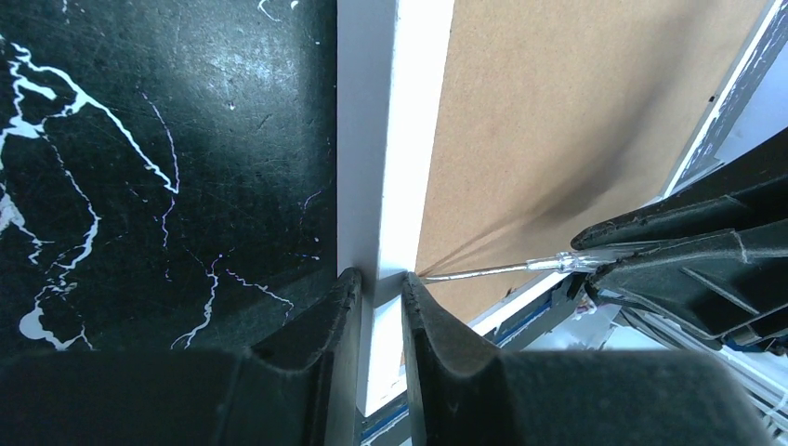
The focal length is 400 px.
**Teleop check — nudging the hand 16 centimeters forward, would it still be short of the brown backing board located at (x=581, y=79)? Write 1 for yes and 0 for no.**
0

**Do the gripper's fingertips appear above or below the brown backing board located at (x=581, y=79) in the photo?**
below

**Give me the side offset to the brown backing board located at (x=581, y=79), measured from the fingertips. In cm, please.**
8.3 to the right

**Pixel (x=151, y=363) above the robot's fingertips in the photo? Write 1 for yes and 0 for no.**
0

